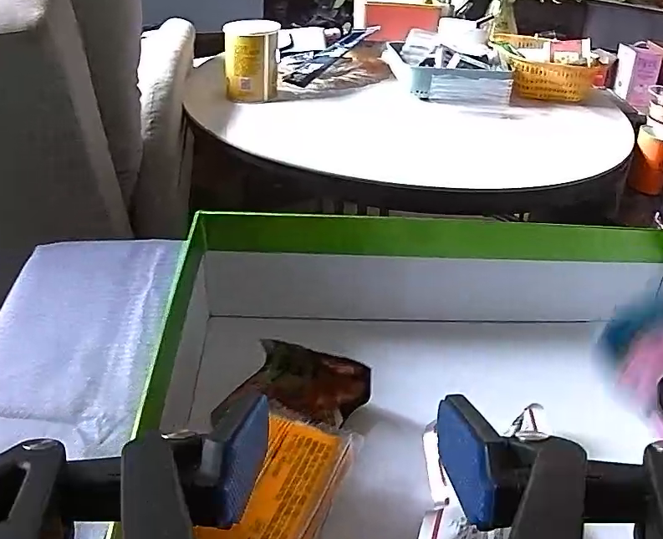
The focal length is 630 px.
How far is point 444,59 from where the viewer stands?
0.939 meters

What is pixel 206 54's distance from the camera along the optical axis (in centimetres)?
208.5

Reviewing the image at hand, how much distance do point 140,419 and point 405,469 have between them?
12.4 cm

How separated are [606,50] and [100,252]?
2.602m

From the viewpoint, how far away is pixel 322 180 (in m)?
0.736

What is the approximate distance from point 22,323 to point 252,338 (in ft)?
0.452

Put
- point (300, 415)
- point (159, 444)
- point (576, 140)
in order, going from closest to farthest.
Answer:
1. point (159, 444)
2. point (300, 415)
3. point (576, 140)

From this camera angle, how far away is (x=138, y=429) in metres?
0.197

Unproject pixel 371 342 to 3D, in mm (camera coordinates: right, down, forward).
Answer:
(22, 39, 337)

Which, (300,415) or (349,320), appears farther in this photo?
(349,320)

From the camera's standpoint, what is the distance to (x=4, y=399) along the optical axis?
11.22 inches

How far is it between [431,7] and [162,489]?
4.046 ft

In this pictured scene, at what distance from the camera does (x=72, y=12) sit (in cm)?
44.6

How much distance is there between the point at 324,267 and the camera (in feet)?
1.078

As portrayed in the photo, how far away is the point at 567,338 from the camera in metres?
0.343

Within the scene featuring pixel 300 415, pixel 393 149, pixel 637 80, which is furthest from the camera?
pixel 637 80

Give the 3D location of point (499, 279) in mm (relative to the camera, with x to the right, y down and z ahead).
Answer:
(92, 6, 336)

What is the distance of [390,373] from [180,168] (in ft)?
2.016

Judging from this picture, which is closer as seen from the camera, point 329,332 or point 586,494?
point 586,494

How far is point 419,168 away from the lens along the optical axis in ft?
2.447

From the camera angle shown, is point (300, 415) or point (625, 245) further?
point (625, 245)

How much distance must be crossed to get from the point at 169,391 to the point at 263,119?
67.0cm

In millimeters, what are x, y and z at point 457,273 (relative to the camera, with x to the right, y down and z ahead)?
(68, 2, 333)
